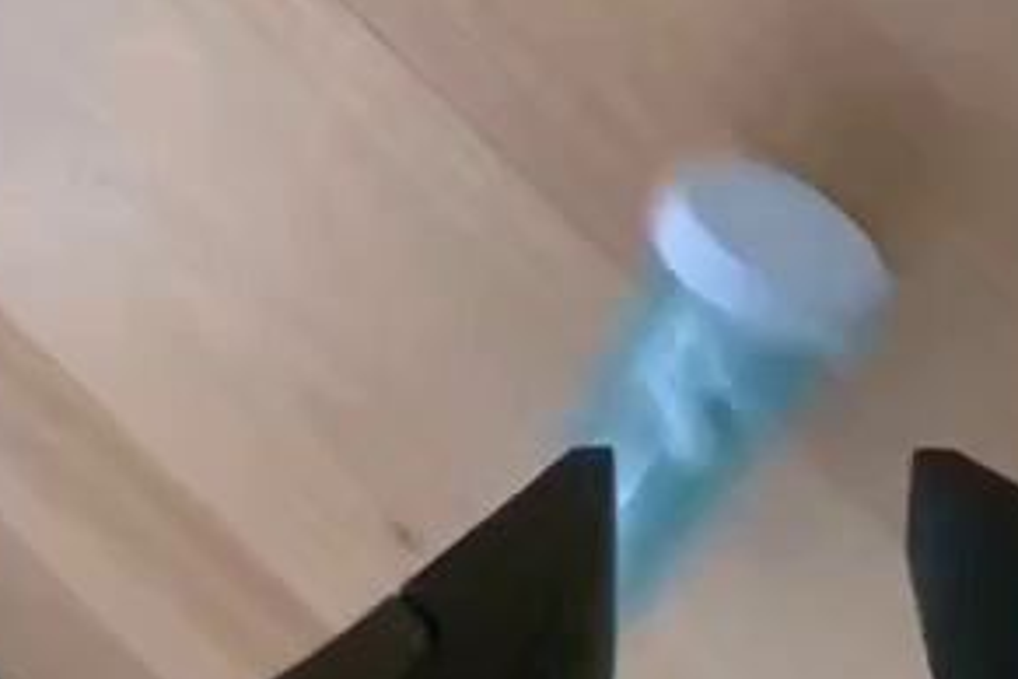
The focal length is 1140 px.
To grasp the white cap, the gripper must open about 1.9 cm.
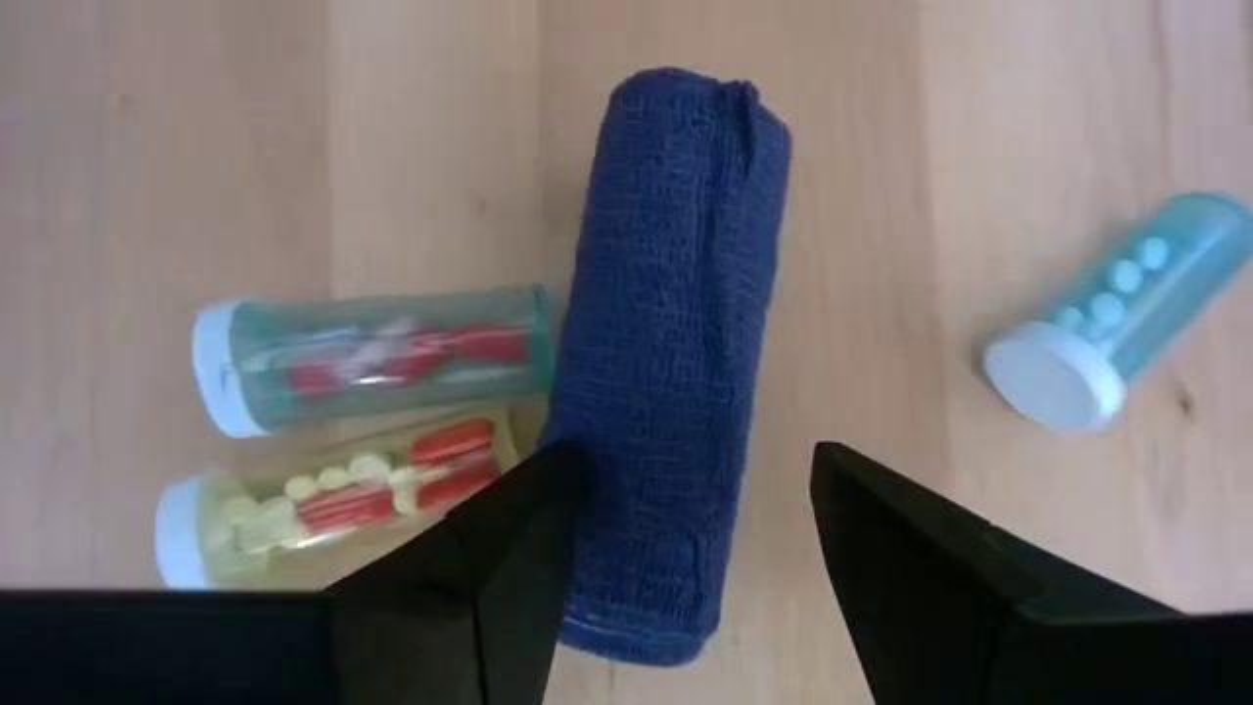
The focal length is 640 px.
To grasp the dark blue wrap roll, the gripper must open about 3.2 cm.
